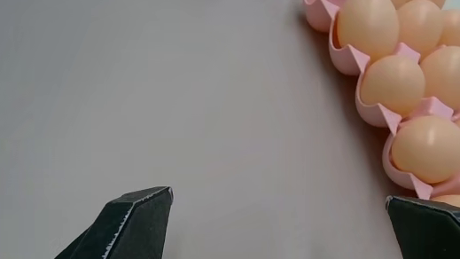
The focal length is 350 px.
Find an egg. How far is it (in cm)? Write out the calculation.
Location: (430, 149)
Edge pixels: (416, 177), (444, 119)
Apparent span = √((444 - 416)² + (177 - 119)²) = 64 px
True span ≈ 3.7 cm
Distance = focal length × true span / apparent span = 350 × 3.7 / 64 = 20.2 cm
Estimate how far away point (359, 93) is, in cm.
22.6
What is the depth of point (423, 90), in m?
0.214
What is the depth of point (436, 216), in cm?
7.6
